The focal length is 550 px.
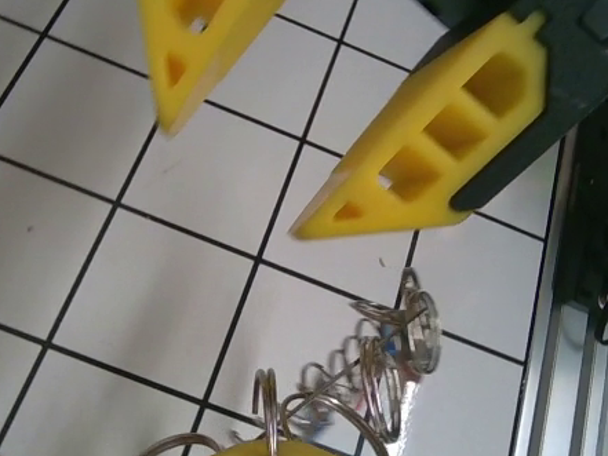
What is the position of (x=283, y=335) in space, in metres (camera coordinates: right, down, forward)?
(-0.013, 0.069, 0.347)

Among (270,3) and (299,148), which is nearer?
(270,3)

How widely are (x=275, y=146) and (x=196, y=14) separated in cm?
27.4

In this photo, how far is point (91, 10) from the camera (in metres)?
0.403

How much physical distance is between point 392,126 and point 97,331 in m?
0.260

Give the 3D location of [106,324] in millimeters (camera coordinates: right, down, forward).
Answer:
(-120, 59, 322)

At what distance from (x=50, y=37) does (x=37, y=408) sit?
257 millimetres

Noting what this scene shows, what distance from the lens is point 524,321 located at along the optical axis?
39.5cm

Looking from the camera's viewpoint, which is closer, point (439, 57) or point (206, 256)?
point (439, 57)

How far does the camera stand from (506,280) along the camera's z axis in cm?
40.4

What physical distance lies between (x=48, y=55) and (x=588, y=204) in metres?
0.413

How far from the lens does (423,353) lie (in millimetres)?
362

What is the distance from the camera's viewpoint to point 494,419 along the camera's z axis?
36.1 cm

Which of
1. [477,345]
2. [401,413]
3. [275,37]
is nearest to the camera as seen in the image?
[401,413]

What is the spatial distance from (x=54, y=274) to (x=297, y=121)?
7.93 inches

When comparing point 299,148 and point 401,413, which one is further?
point 299,148

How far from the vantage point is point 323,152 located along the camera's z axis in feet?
1.332

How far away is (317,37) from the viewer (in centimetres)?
44.5

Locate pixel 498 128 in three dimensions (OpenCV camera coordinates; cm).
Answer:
(3.9, -2.0, 11.5)

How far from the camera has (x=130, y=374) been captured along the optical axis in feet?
1.031

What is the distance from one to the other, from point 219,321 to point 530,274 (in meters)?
0.232

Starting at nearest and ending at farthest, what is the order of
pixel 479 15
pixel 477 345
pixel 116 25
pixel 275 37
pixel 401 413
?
1. pixel 479 15
2. pixel 401 413
3. pixel 477 345
4. pixel 116 25
5. pixel 275 37

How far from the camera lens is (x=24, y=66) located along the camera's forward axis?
37.3 centimetres
